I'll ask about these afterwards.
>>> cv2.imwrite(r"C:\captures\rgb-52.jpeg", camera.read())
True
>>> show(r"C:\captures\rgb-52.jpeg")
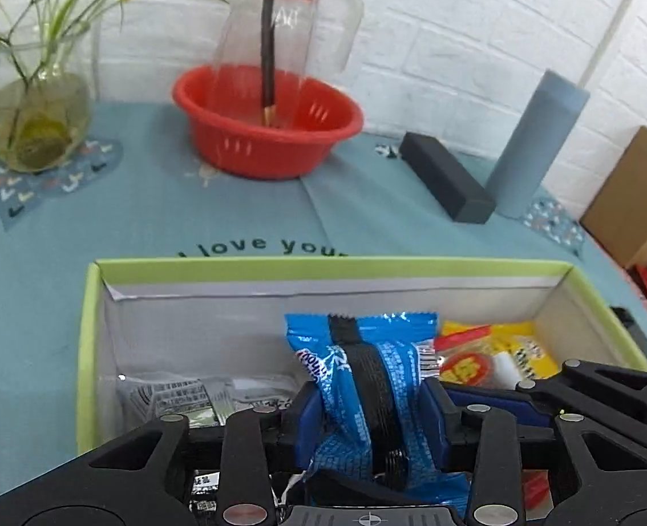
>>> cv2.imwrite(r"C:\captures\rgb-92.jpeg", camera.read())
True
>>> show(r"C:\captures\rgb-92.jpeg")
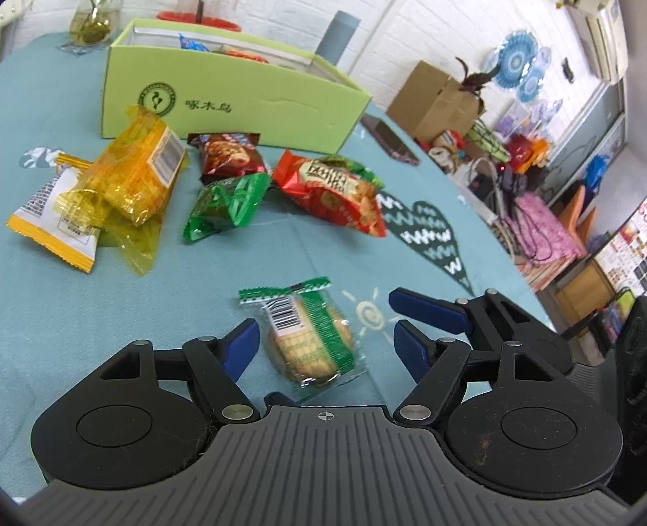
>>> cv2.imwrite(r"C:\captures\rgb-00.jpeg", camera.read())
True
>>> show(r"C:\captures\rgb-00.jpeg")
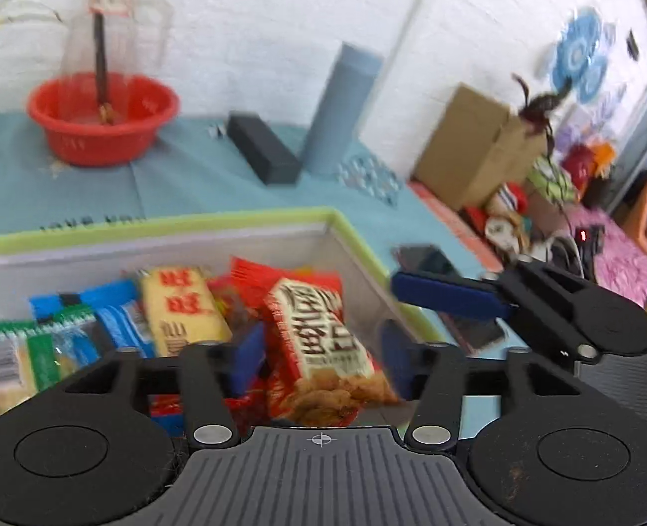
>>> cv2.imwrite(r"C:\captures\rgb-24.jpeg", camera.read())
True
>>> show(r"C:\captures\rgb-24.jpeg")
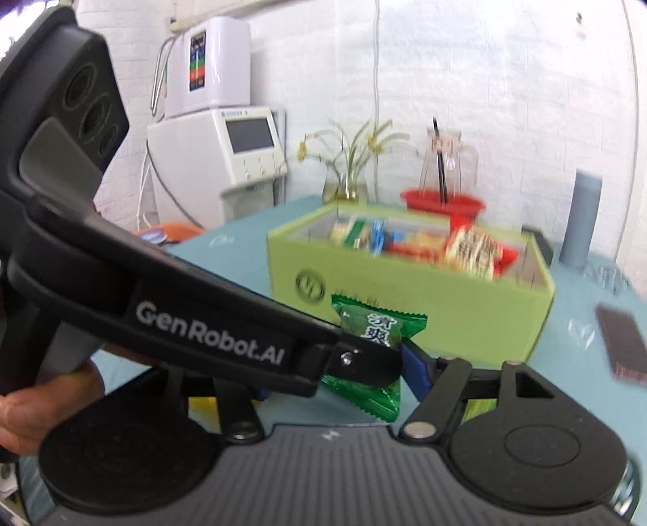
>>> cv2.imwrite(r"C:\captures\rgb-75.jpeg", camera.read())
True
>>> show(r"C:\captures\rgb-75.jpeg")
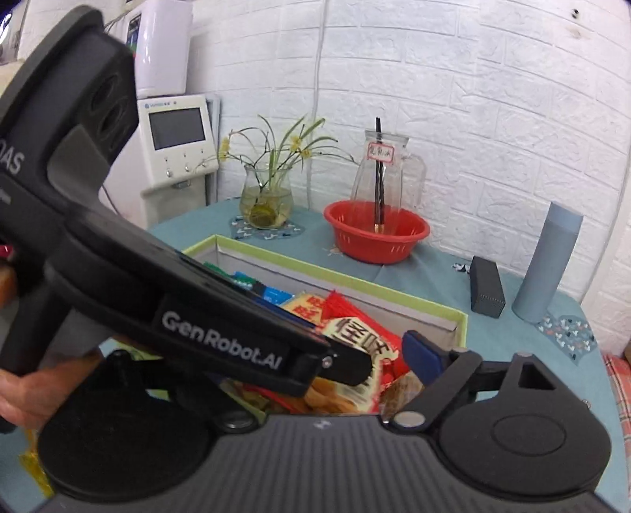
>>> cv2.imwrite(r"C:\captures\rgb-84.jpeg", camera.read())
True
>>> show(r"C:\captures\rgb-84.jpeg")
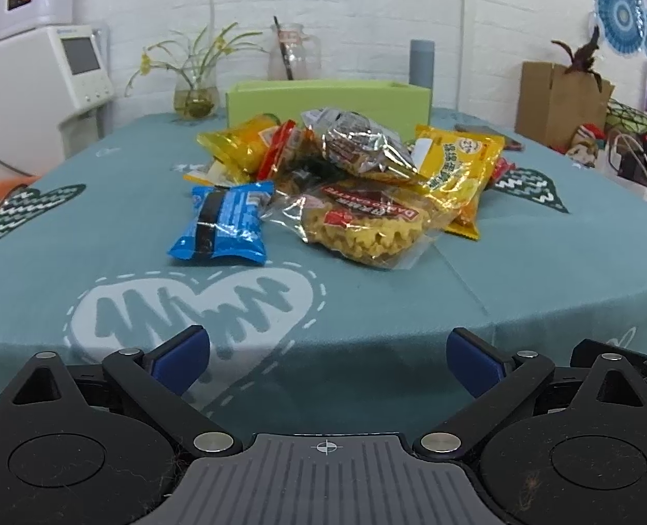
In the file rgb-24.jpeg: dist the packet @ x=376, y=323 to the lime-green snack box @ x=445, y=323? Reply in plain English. Estimated: 14.3cm.
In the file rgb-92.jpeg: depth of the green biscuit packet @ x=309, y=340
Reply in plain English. It's about 15.3cm away.
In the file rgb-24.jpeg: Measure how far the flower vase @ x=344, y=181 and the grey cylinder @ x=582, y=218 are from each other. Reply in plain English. 52.0cm
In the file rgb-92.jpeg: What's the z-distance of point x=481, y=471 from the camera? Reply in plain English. Roughly 4.0cm from the viewpoint.
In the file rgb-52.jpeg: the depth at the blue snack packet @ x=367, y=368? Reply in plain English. I'd estimate 13.7cm.
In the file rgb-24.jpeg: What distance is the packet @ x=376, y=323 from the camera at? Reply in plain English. Depth: 13.5cm.
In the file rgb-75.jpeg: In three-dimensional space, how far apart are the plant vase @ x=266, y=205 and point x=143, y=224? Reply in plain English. Looks like 37.6cm.
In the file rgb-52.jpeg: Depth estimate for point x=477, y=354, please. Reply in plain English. Maybe 20.8cm.
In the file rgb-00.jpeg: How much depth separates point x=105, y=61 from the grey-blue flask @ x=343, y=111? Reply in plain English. My estimate is 12.4cm.
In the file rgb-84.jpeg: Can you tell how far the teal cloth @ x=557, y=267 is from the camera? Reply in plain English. About 26.0cm from the camera.
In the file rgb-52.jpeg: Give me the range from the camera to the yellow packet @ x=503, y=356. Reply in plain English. Depth: 20.8cm.
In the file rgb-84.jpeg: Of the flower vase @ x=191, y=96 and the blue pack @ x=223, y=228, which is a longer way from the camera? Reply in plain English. The flower vase, by depth.
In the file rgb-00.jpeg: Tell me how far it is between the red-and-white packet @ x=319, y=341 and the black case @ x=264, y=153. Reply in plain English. Best guess: 32.0cm.
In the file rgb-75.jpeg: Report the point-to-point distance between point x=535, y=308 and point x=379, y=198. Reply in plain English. They're about 32.6cm apart.
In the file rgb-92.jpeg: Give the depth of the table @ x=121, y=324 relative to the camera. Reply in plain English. About 13.2cm.
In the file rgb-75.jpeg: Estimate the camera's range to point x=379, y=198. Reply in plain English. About 51.2cm from the camera.
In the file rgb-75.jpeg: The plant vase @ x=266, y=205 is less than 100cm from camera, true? yes
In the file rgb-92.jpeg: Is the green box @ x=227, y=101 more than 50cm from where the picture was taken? no
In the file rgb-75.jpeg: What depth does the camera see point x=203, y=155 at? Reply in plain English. About 69.1cm from the camera.
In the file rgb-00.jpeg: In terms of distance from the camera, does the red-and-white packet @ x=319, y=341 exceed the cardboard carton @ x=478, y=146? no
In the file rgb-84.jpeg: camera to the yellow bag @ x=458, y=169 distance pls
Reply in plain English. Roughly 32.2cm from the viewpoint.
